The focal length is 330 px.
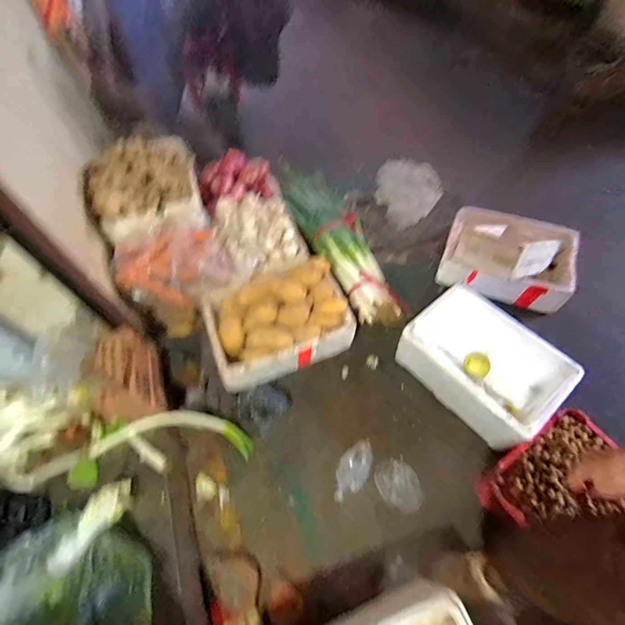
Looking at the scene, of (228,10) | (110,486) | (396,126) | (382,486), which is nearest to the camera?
(110,486)

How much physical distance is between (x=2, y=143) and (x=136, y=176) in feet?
1.147

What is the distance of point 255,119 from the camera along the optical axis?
2043 millimetres

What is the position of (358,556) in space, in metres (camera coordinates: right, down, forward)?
(0.123, 0.658, 0.901)

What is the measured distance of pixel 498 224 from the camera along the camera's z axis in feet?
4.452

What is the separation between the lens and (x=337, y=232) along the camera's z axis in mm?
1405

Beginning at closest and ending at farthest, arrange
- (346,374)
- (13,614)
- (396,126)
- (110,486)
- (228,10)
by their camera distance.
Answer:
(13,614)
(110,486)
(346,374)
(228,10)
(396,126)

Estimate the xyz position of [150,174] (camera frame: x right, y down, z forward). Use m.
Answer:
(-0.538, -0.458, 1.107)

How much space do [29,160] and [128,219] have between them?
338 mm

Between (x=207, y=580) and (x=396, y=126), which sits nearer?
(x=207, y=580)

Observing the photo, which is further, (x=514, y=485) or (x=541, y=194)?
(x=541, y=194)

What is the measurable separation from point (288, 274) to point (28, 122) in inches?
37.31

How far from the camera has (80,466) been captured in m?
0.932

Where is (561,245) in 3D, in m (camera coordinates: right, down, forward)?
(0.949, -0.255, 1.275)

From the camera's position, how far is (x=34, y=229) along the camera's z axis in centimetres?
75.6

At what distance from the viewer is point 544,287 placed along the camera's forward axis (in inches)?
47.20

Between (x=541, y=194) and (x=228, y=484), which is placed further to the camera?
(x=541, y=194)

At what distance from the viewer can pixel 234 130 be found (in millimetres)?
2055

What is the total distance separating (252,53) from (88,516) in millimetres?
2125

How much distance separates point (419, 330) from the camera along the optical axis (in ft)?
4.009

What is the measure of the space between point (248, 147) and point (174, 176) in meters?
1.194

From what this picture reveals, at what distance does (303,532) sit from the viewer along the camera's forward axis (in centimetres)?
99.0

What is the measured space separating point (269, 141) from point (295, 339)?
166.9 centimetres
